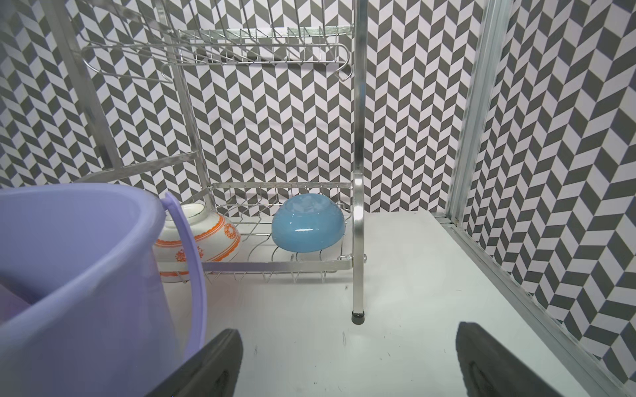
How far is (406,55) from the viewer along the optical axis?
0.435 m

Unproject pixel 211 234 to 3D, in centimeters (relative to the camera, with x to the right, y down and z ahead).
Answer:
(-15.3, 3.0, 27.1)

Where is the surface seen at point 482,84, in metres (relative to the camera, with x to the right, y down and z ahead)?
(0.293, -0.234, 0.446)

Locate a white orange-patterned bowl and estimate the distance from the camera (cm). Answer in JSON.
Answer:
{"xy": [202, 237], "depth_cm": 26.5}

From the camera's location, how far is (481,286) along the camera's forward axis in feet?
1.042

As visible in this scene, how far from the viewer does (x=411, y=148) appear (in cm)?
50.3

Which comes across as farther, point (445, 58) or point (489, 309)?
point (445, 58)

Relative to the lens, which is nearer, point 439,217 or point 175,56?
point 175,56

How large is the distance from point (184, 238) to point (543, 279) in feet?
1.582

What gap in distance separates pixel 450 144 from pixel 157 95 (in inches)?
24.64

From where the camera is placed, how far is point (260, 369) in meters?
0.222

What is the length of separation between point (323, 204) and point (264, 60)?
30.9 centimetres

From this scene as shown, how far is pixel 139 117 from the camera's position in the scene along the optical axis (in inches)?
17.94

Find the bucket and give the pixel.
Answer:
(68, 275)

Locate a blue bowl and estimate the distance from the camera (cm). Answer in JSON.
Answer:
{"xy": [308, 224], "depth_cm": 30.1}

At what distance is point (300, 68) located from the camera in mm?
438

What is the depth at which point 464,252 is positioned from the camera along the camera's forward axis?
1.270 ft

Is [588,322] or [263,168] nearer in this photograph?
[588,322]

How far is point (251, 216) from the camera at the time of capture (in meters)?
0.535

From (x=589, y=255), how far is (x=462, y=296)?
0.551ft
